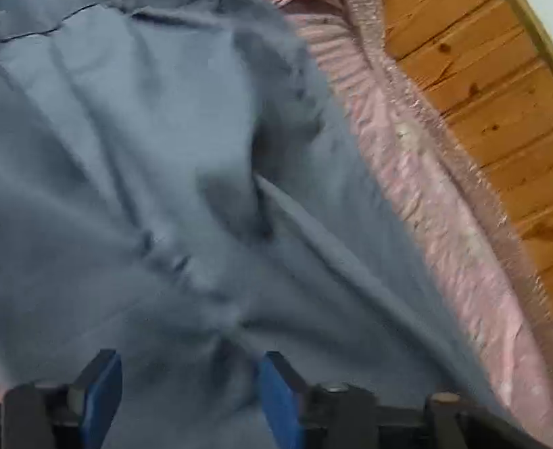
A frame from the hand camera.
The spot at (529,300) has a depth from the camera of 666 millimetres.
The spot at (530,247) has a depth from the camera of 648 millimetres.
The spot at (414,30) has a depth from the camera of 584 millimetres.
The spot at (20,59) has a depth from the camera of 252 millimetres.
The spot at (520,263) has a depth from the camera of 652 millimetres.
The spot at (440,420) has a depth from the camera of 88 millimetres.
